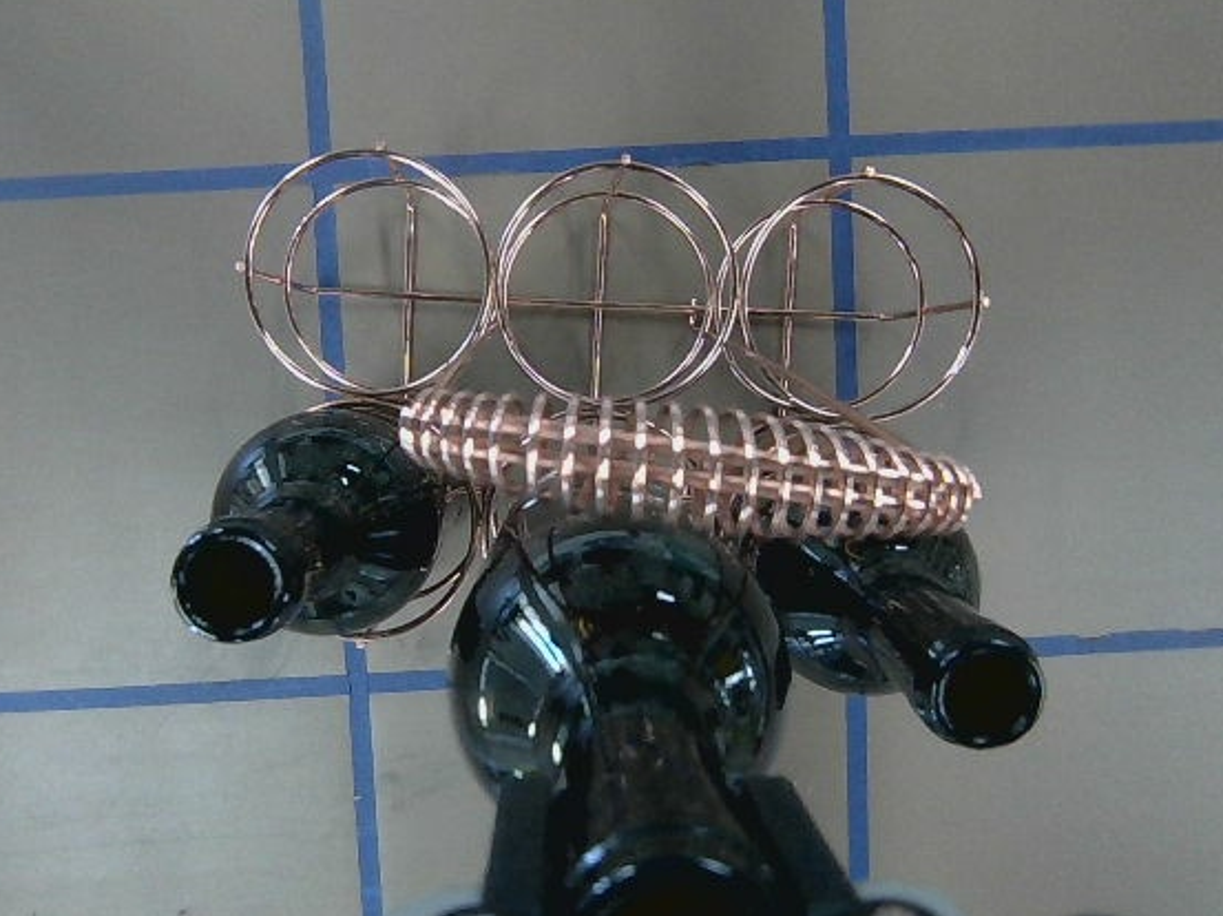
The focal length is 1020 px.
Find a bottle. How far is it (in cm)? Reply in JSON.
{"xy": [317, 543], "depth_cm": 25.0}
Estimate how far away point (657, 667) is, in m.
0.18
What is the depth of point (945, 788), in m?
0.50
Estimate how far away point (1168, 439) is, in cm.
48.1
